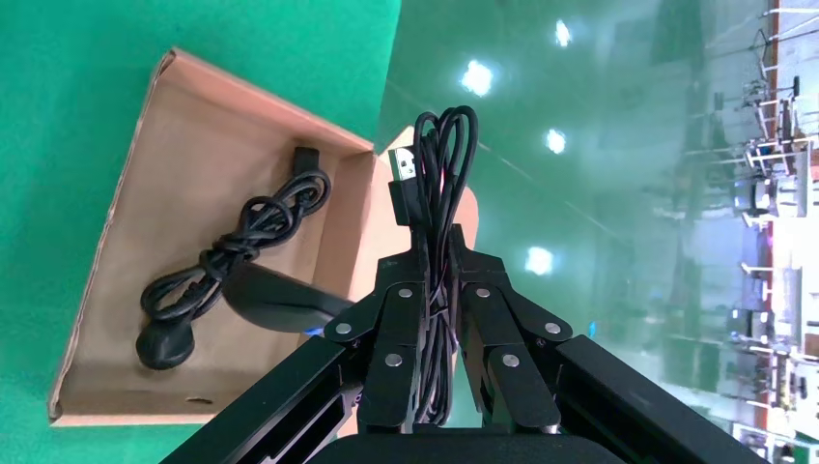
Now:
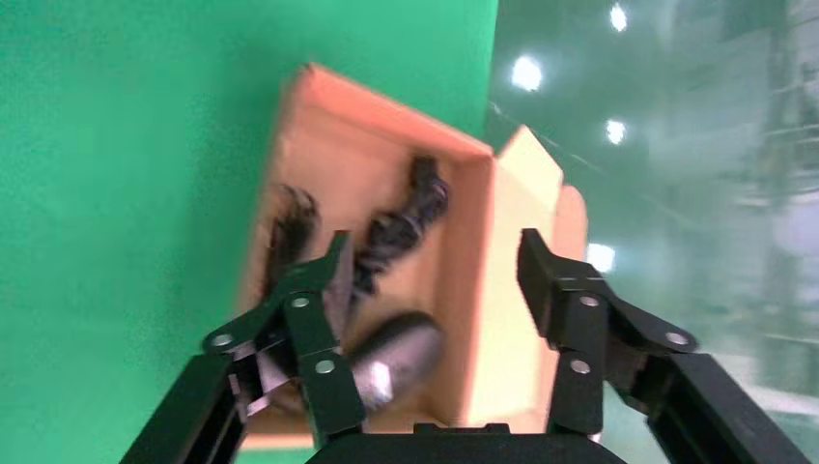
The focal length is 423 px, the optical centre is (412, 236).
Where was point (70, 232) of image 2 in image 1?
out of view
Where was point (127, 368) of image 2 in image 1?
out of view
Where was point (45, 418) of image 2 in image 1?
out of view
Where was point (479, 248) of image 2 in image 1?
[356, 240]
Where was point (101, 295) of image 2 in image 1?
out of view
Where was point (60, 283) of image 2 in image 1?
out of view
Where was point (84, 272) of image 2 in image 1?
out of view
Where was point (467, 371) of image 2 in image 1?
hidden
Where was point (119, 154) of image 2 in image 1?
out of view
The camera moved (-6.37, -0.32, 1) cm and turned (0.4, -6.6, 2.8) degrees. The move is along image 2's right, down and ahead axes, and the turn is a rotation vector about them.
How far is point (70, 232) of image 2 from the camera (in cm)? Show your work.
Same point in image 1: out of view, so can't triangulate
Depth: about 24.4 cm
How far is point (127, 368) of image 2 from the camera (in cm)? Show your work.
Same point in image 1: out of view, so can't triangulate
Depth: about 25.3 cm
